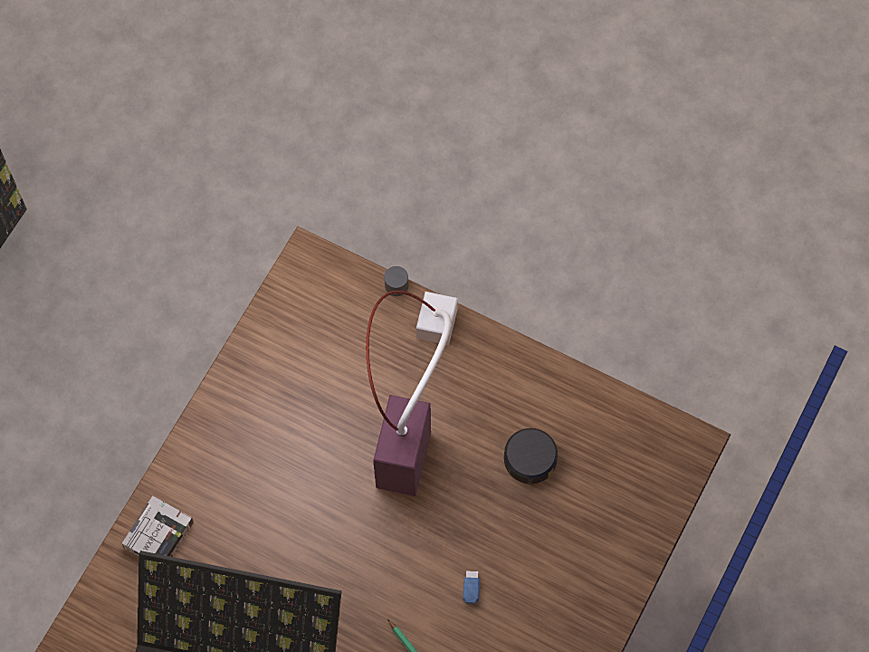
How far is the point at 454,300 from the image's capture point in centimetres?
318.4

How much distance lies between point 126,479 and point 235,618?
43.02 inches

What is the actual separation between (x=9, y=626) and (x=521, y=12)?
1.750 metres

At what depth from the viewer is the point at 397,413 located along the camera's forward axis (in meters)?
3.011

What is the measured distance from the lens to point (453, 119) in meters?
4.287

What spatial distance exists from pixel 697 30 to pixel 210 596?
6.665ft

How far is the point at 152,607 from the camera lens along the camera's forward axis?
2946 mm

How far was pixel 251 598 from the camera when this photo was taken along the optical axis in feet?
9.514

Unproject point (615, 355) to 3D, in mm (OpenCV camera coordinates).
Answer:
(377, 61, 4064)

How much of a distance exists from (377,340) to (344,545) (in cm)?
35.3

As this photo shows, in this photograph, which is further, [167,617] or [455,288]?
[455,288]

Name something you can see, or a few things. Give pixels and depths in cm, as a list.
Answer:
- plug (471,588): 302.7 cm
- can (530,455): 309.1 cm

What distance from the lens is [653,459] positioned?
3.124 m

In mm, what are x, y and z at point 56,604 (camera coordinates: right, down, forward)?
(-749, 552, 3861)

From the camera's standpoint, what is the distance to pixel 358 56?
14.273 ft

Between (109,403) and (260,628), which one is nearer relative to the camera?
(260,628)

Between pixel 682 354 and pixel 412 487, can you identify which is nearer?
pixel 412 487

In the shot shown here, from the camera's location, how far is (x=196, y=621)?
2.947m
